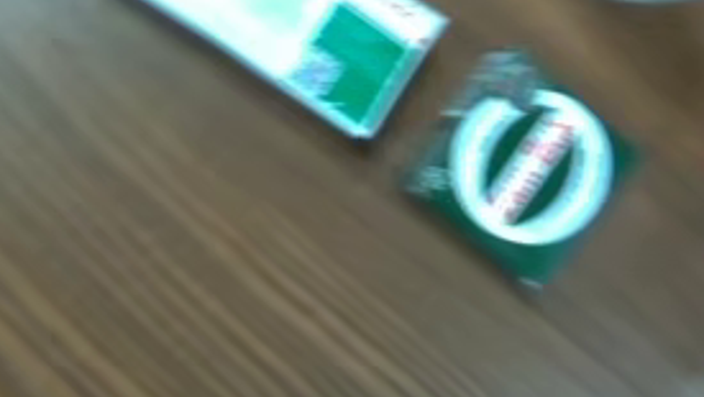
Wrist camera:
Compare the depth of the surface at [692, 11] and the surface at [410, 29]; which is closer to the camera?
the surface at [410, 29]
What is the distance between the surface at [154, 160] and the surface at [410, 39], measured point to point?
0.104 m
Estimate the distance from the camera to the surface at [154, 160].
0.310 m
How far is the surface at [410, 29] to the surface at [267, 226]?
0.091 m
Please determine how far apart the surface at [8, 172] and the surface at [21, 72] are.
0.038 m
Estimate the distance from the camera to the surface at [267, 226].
0.321 m
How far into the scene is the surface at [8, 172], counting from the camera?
0.299 m
